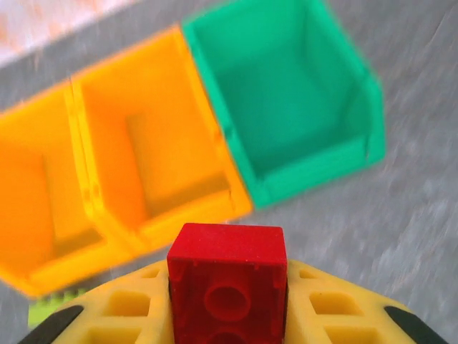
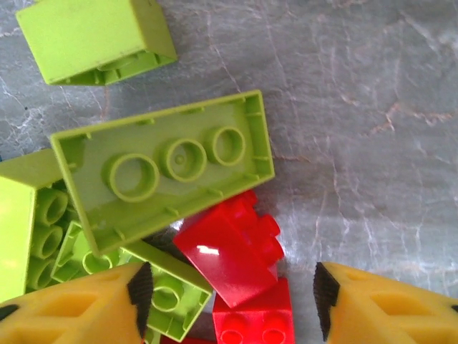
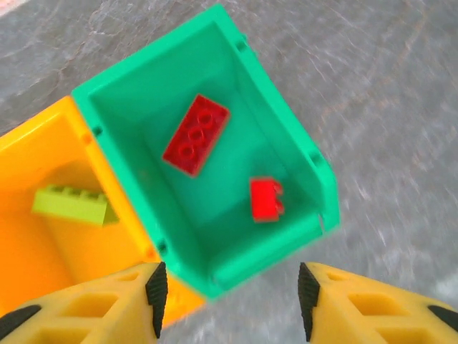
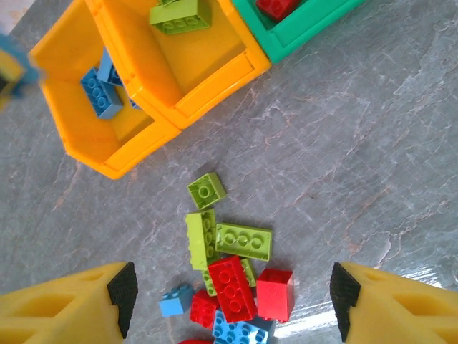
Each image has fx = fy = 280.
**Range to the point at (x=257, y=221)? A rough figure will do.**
~31 centimetres.

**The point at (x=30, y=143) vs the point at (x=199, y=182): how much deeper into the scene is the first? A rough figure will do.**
~15 centimetres.

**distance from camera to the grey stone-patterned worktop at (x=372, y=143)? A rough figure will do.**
~26 centimetres.

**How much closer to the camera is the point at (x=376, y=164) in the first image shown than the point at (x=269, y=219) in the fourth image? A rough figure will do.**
4 centimetres.

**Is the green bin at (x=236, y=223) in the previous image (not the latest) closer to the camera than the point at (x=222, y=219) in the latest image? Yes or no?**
Yes.

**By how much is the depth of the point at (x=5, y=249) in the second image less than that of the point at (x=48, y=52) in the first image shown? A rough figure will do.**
31 centimetres.

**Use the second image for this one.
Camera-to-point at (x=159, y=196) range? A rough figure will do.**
~8 centimetres.

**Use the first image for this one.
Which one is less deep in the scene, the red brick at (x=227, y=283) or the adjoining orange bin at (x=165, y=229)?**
The red brick.

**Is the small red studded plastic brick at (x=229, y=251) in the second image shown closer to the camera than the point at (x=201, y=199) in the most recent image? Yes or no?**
Yes.

